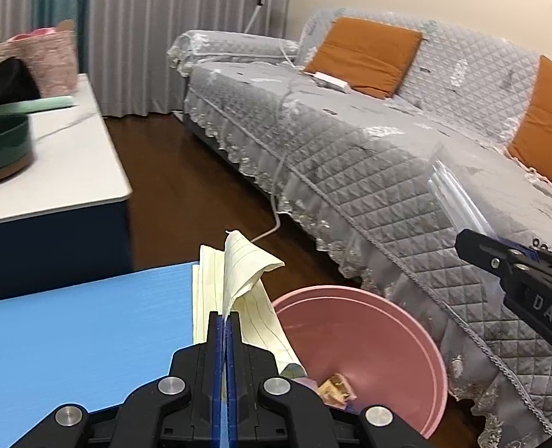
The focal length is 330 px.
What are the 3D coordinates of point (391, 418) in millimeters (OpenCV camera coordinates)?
(29, 45, 65)

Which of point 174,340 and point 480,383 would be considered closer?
point 174,340

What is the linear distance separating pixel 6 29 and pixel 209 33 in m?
1.21

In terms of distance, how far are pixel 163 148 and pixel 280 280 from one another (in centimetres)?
101.8

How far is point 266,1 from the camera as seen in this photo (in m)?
1.80

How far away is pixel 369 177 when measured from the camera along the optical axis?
693 mm

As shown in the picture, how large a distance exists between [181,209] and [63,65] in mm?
607

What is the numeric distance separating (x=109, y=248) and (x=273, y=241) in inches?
27.74

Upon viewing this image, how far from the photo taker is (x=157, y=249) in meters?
0.87

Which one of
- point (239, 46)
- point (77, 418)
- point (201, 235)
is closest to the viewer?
point (77, 418)

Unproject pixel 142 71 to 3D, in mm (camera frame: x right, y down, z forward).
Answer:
(-810, -987, 1795)

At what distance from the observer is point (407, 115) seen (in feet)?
3.21

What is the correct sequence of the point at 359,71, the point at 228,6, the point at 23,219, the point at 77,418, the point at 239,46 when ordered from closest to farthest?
the point at 77,418 → the point at 23,219 → the point at 359,71 → the point at 239,46 → the point at 228,6

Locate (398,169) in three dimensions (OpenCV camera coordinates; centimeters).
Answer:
(24.8, -10.9, 62.5)

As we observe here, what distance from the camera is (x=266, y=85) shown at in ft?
3.33

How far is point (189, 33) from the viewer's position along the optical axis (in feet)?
4.70

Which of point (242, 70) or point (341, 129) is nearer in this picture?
point (341, 129)

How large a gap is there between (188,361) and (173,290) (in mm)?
258

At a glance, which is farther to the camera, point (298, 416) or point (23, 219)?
point (23, 219)

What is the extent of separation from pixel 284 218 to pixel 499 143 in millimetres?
834

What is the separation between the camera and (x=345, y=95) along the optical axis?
43.62 inches

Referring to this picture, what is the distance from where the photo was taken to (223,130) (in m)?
1.24

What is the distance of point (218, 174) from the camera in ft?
4.38
